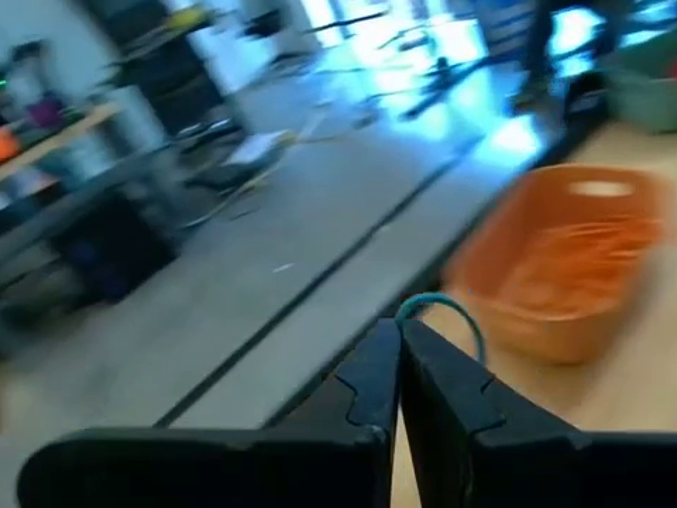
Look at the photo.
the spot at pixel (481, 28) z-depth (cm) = 266
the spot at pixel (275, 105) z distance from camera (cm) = 396
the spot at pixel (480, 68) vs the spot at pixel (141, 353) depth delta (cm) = 91
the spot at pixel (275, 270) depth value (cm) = 202
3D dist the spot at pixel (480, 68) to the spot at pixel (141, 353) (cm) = 249
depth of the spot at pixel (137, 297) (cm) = 232
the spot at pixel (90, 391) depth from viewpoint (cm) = 186
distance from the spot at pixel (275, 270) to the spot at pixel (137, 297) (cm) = 80
